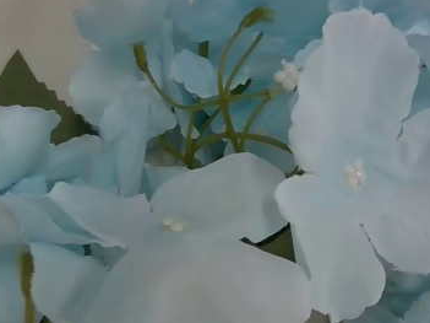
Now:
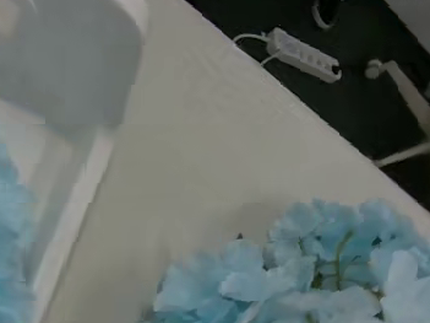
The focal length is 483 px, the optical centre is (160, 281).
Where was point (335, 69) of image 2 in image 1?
out of view
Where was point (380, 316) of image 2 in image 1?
[278, 243]
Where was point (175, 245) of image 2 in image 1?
out of view
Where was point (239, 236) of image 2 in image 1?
[14, 60]
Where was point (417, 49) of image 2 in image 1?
out of view
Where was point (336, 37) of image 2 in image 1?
out of view
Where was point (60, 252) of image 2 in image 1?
out of view
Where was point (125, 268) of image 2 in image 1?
out of view
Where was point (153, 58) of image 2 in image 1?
out of view
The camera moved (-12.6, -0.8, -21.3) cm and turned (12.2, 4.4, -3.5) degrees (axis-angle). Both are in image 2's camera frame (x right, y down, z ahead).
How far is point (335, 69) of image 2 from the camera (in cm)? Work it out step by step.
In image 1: out of view, so can't triangulate
Depth by eye ≈ 163.7 cm
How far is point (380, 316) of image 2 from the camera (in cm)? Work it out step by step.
In image 1: (278, 243)
Lens distortion: small
Corrected for the turn = (278, 243) rotated by (-12.2, -4.4, 3.5) degrees = (239, 352)
Parallax in x = 239 - 380 = -141 px
Pixels from centre = 239 - 160 = 79 px
Depth = (focal length * move right - pixels from centre * move ahead) / parallax = (483 * (-12.6) - 79 * (-21.3)) / (-141) = (-6085.8 - (-1682.7)) / (-141) = -4403.1 / (-141) = 31.2 cm
